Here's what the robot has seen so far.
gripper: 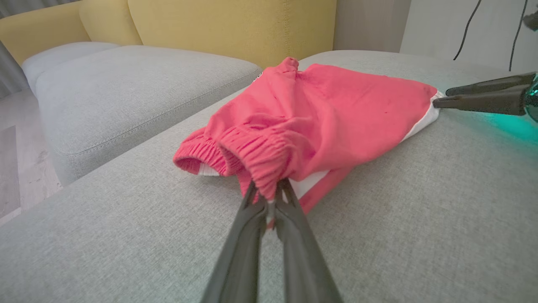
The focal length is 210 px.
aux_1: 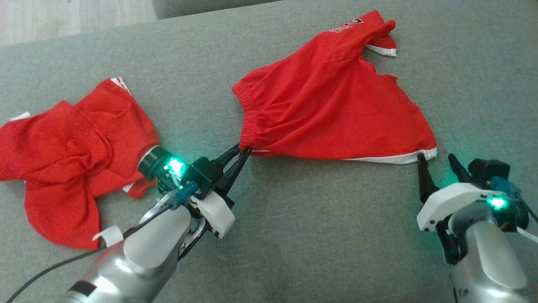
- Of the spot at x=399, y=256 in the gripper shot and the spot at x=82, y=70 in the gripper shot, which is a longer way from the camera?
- The spot at x=82, y=70 in the gripper shot.
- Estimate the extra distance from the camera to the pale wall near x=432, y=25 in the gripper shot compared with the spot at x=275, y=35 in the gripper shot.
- Approx. 14.3 cm.
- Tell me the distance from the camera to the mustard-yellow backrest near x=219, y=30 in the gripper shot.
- Approx. 75.3 cm.
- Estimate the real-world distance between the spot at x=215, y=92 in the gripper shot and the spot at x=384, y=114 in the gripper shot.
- Approx. 40.5 cm.
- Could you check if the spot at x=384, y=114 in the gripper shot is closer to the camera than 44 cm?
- Yes.
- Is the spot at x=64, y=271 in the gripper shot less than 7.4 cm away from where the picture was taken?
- No.
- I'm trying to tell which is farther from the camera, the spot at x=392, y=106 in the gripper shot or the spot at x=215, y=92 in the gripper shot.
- The spot at x=215, y=92 in the gripper shot.
